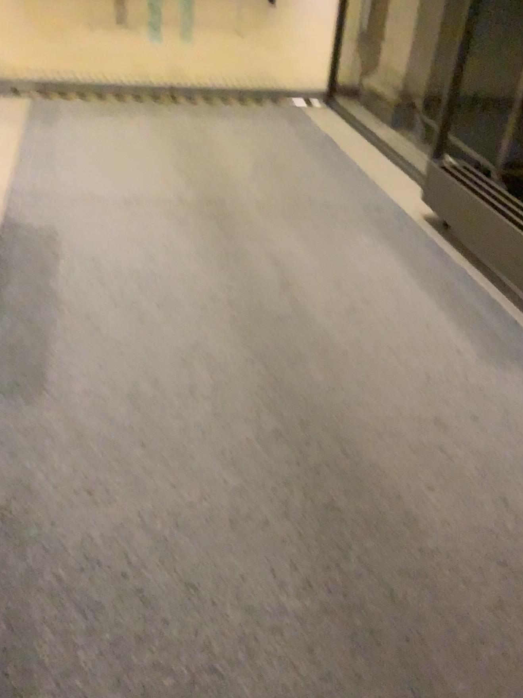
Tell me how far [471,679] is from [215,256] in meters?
2.07

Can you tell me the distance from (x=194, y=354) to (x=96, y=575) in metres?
0.95

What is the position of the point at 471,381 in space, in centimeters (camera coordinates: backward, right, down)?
(-230, 76, 12)

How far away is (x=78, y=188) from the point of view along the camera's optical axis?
11.7 ft

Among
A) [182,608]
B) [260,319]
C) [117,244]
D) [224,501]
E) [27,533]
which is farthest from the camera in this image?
[117,244]

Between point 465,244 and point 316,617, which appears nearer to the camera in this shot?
point 316,617

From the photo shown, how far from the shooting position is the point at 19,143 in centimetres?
411

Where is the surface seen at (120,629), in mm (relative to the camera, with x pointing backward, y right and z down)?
(-1419, -315, 622)

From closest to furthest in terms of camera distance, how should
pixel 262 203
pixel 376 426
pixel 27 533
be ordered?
pixel 27 533, pixel 376 426, pixel 262 203

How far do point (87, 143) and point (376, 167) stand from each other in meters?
1.97

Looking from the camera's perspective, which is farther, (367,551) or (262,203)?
(262,203)

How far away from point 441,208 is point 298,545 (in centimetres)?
222

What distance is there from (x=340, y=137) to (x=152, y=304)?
116 inches

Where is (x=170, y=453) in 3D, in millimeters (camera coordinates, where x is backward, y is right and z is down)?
(-1879, -269, 308)

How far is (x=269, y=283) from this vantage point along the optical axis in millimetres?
2802

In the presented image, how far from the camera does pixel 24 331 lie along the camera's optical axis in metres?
2.35

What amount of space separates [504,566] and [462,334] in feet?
3.66

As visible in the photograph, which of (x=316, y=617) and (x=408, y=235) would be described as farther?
(x=408, y=235)

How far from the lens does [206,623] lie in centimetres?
145

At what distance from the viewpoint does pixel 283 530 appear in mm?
1683

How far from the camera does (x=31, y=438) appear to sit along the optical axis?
1884mm

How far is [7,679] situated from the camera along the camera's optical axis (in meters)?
1.31

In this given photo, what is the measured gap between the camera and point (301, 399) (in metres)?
2.14
